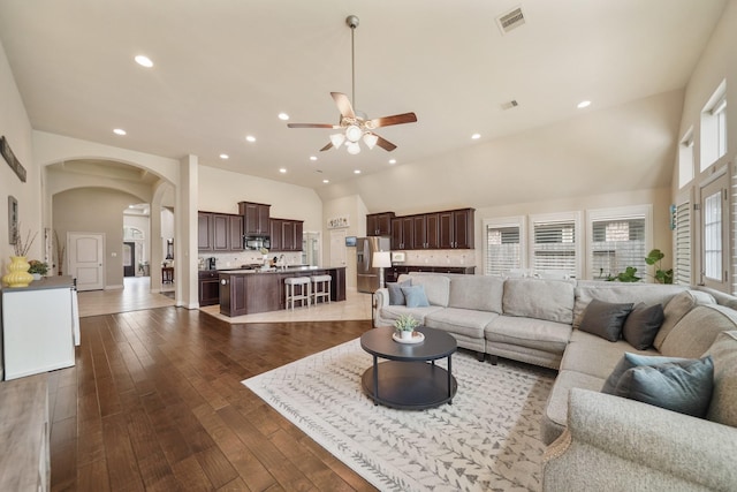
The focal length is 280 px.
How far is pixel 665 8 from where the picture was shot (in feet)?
8.16

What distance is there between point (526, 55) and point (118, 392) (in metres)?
5.29

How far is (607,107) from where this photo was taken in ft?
14.0

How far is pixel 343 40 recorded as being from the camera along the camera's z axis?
110 inches

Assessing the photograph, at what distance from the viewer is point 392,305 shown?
13.3ft

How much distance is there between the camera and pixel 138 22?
8.52ft

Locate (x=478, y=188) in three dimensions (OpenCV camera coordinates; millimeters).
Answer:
(2595, -1359, 6602)

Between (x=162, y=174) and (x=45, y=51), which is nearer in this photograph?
(x=45, y=51)

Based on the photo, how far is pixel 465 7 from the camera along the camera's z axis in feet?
7.91

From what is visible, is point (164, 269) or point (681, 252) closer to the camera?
point (681, 252)

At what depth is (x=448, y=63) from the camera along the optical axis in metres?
3.15

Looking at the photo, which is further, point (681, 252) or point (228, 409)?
point (681, 252)

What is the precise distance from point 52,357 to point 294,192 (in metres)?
6.80

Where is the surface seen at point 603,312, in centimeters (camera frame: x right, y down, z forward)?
(231, 66, 275)

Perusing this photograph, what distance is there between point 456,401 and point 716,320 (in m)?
1.76

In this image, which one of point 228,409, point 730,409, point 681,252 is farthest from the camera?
point 681,252

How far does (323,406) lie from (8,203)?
14.5 ft

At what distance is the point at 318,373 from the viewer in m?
2.94

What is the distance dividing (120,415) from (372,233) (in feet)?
23.5

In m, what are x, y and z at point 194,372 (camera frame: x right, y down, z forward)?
(-1.86, 1.35, 2.98)

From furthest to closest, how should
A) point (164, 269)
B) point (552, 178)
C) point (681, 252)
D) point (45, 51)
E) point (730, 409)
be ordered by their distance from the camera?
point (164, 269)
point (552, 178)
point (681, 252)
point (45, 51)
point (730, 409)

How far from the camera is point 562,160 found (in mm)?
5273

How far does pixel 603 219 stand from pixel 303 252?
8039mm
